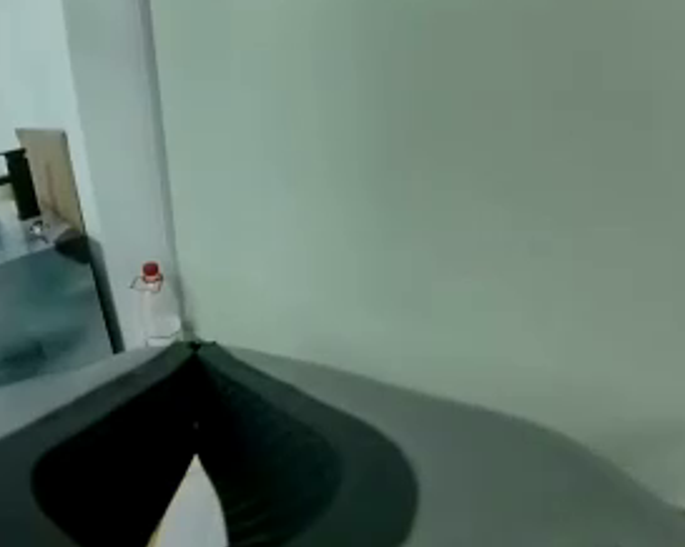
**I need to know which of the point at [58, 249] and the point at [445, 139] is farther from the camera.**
the point at [58, 249]

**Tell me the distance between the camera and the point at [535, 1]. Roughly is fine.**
311mm

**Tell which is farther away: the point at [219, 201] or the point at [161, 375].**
the point at [219, 201]

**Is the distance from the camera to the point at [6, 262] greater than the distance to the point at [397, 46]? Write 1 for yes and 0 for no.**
1

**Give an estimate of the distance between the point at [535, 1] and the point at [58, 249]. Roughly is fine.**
783mm

